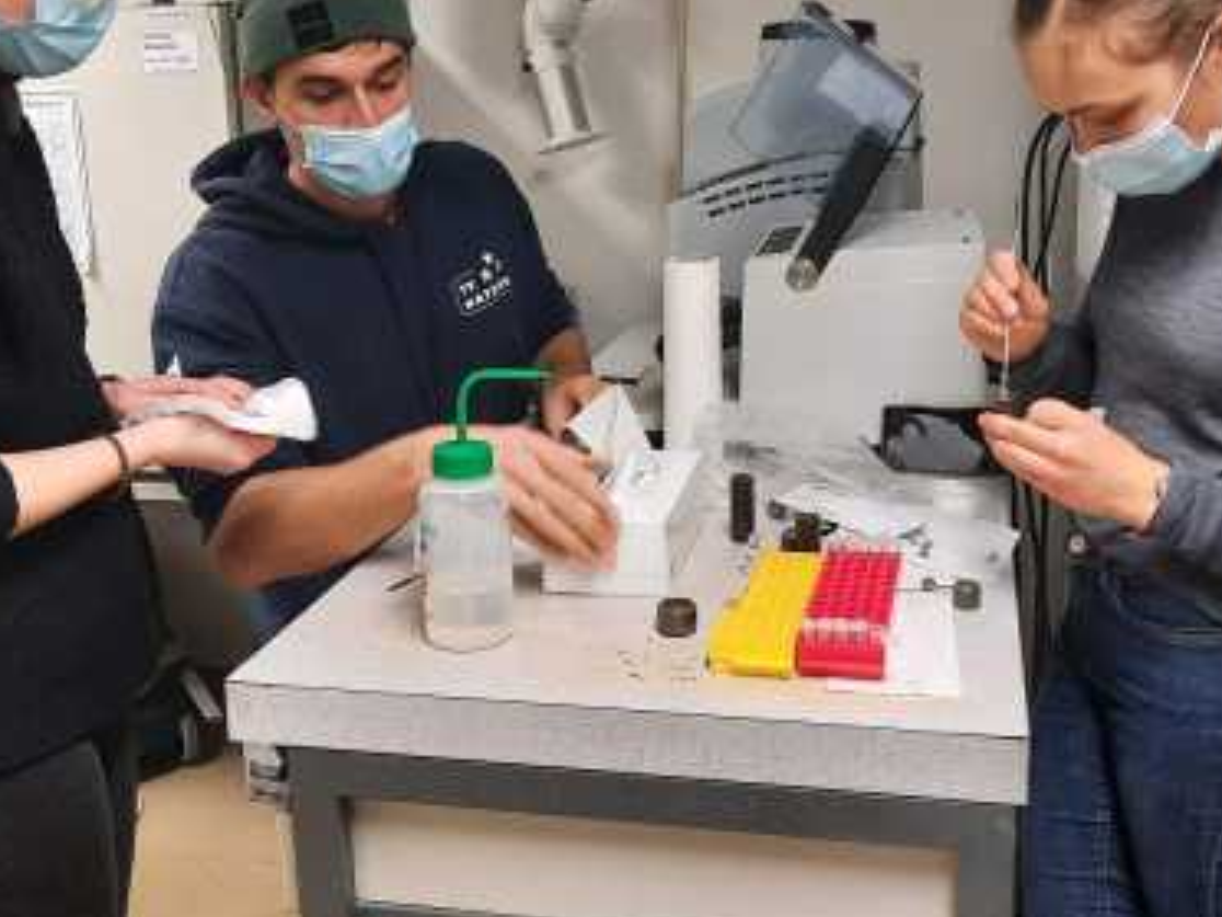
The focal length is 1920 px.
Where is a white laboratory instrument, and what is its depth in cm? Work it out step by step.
Position in the image: (770, 162)
Edge pixels: (668, 235), (911, 67)
Size in the image = sqrt((911 - 668)^2 + (235 - 67)^2) = 295 px
True size ≈ 34.3 cm
Depth = focal length * true size / size in the image = 1920 * 34.3 / 295 = 223.2 cm
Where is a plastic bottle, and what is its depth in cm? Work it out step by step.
Position in the image: (468, 537)
Edge pixels: (464, 649), (474, 373)
Size in the image = sqrt((474 - 464)^2 + (649 - 373)^2) = 276 px
True size ≈ 21.9 cm
Depth = focal length * true size / size in the image = 1920 * 21.9 / 276 = 152.3 cm
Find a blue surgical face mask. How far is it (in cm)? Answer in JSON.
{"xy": [1161, 149], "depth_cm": 149.5}
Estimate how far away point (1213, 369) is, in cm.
149.0
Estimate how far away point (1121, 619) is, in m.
1.586
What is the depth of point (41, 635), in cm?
150.5
